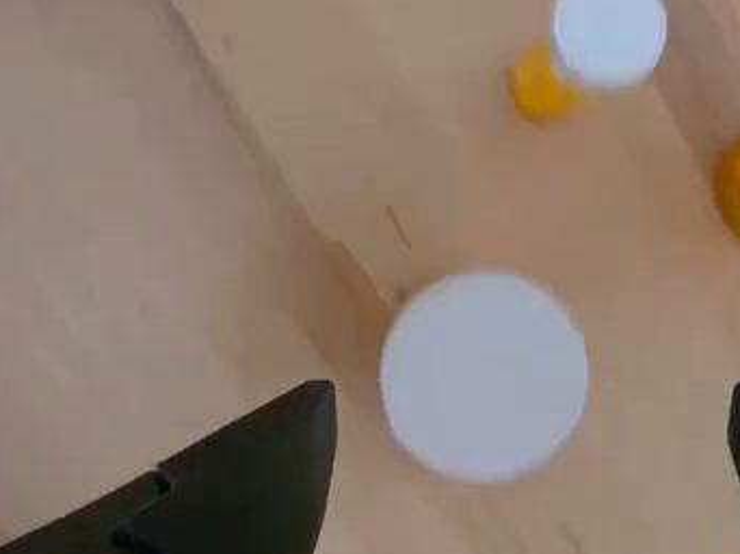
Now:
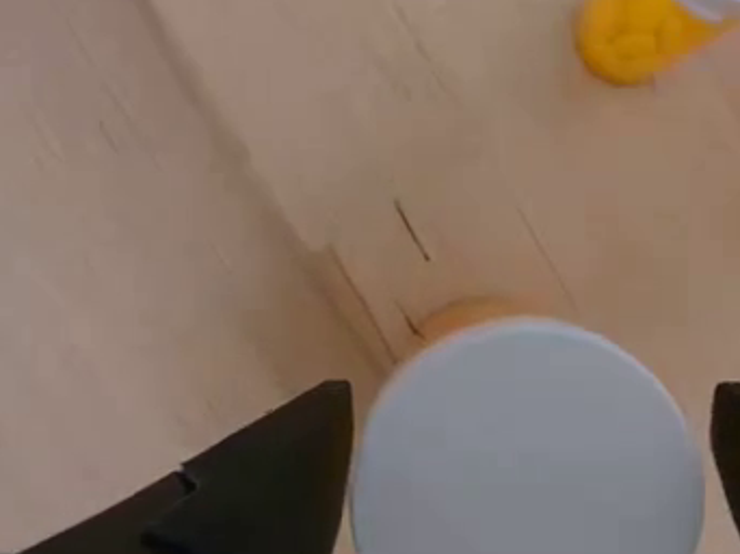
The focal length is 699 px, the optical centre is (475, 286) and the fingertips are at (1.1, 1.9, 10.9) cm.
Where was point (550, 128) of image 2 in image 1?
[495, 154]
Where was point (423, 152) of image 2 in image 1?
[406, 170]
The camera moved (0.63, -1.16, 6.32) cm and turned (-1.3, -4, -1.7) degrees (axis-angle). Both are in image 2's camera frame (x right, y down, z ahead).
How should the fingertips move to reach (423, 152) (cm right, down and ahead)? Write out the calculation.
Match in image 1: (406, 170)
Lens distortion: small
With the camera's turn undone = (406, 170) rotated by (1.3, 4, 1.7) degrees = (459, 153)
Disparity in x = 459 - 423 = 36 px
Pixels from centre = 459 - 475 = -16 px
Depth = (focal length × move right - pixels from centre × move ahead) / disparity = (699 × 0.63 - (-16) × 6.32) / 36 = (440.37 - (-101.12)) / 36 = 541.49 / 36 = 15.0 cm
Right of the camera = (x - centre x) × depth / focal length = (423 - 475) × 15.0 / 699 = -1.1 cm
Down from the camera = (y - centre y) × depth / focal length = (152 - 286) × 15.0 / 699 = -2.9 cm
Offset = (right, down, depth) - fingertips = (-1.1, -2.9, 15.0) - (1.1, 1.9, 10.9) = (-2.2, -4.8, 4.1) cm
Would closing now pinch that exact spot? no
